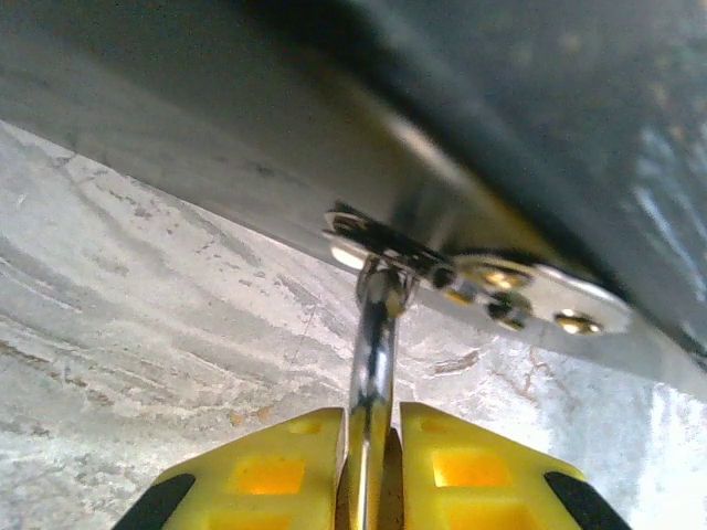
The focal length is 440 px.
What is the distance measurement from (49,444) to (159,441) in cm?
2.1

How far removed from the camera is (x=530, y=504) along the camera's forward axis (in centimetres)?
5.6

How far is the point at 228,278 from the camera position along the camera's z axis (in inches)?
4.03

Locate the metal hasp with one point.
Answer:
(442, 266)

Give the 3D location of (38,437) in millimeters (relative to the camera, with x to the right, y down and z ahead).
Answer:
(-62, 33, 83)

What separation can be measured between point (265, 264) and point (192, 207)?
0.022 m

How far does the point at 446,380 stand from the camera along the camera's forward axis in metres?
0.157

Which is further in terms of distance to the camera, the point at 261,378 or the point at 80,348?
the point at 261,378

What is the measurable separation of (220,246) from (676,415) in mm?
389

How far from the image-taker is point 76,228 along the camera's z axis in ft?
0.271

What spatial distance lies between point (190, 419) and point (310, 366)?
0.033 meters

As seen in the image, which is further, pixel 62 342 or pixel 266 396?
pixel 266 396

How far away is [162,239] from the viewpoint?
0.092 meters

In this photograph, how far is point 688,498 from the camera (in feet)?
1.283

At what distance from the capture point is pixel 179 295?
9.6 cm

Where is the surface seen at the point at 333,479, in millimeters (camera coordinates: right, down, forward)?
(-4, 31, 63)

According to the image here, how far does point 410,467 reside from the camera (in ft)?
0.213

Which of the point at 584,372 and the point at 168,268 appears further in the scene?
the point at 584,372
